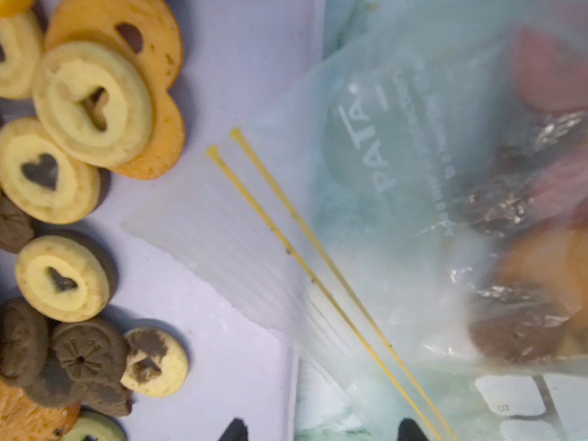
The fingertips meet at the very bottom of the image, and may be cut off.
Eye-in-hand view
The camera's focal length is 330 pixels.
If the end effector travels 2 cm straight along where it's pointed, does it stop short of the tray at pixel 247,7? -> yes
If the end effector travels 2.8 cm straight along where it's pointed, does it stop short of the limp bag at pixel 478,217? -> yes
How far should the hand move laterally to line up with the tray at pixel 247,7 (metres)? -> left 0.020 m
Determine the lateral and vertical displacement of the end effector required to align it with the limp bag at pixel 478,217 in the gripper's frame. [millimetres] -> right 57 mm / up 45 mm
